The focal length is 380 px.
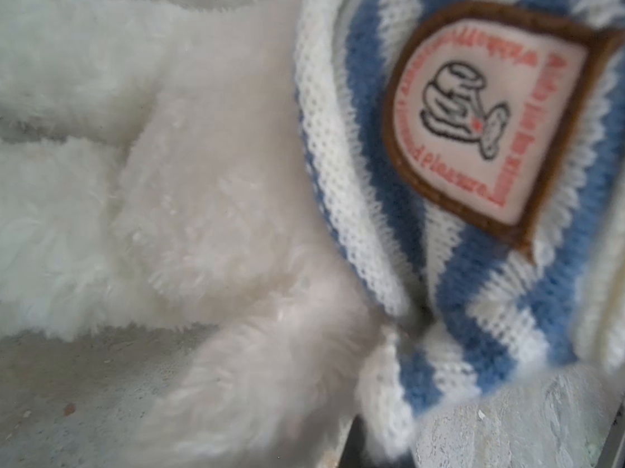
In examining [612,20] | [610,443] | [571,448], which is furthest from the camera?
[610,443]

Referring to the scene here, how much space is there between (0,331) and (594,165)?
196 mm

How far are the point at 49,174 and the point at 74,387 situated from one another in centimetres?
7.8

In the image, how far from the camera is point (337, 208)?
77mm

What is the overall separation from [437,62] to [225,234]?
0.074m

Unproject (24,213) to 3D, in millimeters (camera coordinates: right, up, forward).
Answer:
(-104, 8, 158)

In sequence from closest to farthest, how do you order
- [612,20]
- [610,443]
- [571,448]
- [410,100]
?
[612,20]
[410,100]
[571,448]
[610,443]

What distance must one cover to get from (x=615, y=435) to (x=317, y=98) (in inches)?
18.25

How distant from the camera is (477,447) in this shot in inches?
9.98

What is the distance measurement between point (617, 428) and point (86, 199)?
0.490m

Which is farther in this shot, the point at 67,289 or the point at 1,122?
the point at 1,122

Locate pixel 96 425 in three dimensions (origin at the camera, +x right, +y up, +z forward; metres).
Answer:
(-0.082, -0.069, 0.166)

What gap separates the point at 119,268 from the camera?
15.6 cm

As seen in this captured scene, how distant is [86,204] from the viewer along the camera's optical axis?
6.27 inches

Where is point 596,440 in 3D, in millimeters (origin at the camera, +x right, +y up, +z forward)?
(272, -186, 325)

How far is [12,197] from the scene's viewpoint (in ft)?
0.521

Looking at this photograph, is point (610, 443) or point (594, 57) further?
point (610, 443)

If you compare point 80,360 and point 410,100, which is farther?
point 80,360

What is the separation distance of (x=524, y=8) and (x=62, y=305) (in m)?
0.177

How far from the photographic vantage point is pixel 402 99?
6.5cm

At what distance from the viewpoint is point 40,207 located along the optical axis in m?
0.159

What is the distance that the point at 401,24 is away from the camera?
0.214 ft

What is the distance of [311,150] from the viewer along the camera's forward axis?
7.7 cm
